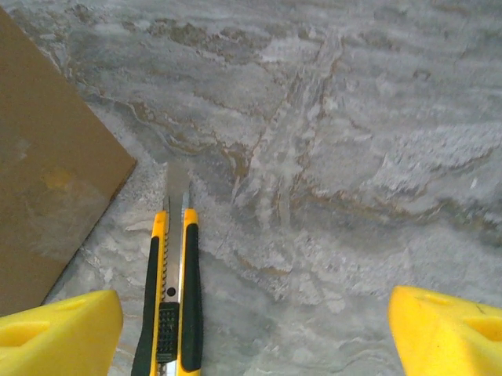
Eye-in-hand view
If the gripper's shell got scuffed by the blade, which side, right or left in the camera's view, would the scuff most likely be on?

Left.

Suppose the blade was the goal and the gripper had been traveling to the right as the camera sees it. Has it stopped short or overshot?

Overshot.

